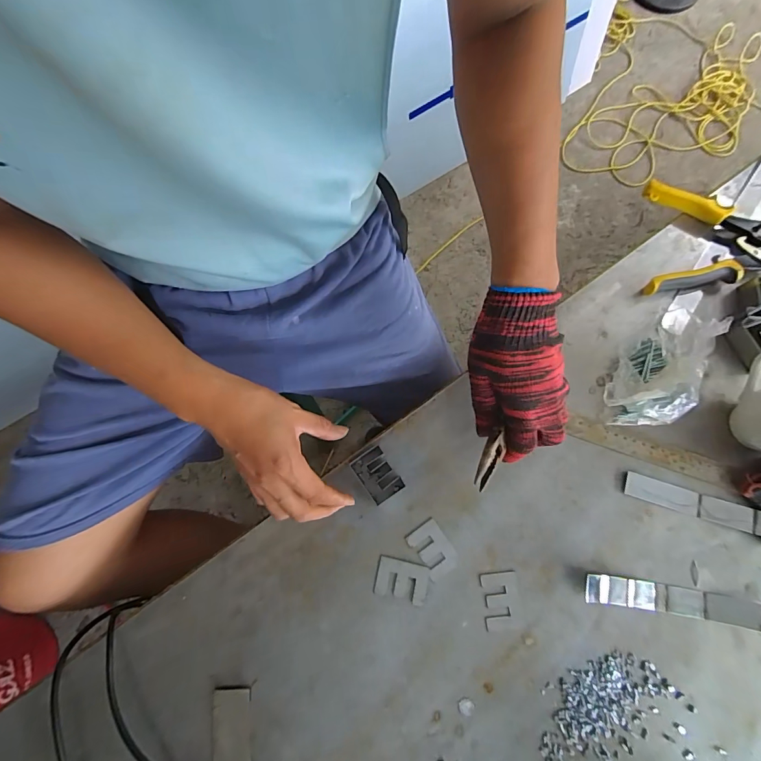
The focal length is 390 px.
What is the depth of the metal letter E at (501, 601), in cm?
40.5
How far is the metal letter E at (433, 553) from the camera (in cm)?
41.9
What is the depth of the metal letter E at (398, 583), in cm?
41.3
